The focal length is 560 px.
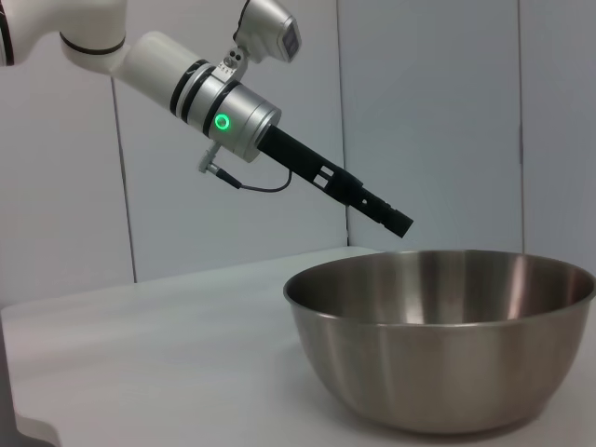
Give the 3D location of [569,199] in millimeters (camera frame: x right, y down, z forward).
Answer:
(315, -30, 677)

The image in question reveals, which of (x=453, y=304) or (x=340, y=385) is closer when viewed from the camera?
(x=340, y=385)

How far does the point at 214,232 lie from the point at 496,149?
1.528ft

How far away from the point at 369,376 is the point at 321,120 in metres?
0.72

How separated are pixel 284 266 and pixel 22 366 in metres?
0.46

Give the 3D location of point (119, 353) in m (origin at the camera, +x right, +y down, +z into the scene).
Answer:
(-0.188, 0.131, 0.579)

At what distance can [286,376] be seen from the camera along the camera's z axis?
1.607 ft

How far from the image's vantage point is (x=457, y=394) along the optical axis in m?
0.34

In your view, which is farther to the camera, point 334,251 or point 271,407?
point 334,251

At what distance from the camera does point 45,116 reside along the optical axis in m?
0.81

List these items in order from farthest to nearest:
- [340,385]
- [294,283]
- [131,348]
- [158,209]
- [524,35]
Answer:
[158,209] → [524,35] → [131,348] → [294,283] → [340,385]

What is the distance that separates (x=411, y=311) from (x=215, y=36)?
60.8 cm

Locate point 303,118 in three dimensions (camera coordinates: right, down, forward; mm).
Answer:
(-2, -190, 1008)

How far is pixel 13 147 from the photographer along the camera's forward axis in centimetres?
79.8

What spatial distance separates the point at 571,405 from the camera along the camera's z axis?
1.344 feet

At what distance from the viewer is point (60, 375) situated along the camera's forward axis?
525 mm

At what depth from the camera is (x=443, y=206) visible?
86.1cm

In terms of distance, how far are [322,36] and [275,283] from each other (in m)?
0.46

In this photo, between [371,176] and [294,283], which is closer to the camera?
[294,283]

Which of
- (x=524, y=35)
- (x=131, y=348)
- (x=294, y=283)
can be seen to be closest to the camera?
(x=294, y=283)

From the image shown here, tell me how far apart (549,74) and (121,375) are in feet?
1.90

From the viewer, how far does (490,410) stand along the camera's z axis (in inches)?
13.88

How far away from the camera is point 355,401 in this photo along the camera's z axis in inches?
15.05
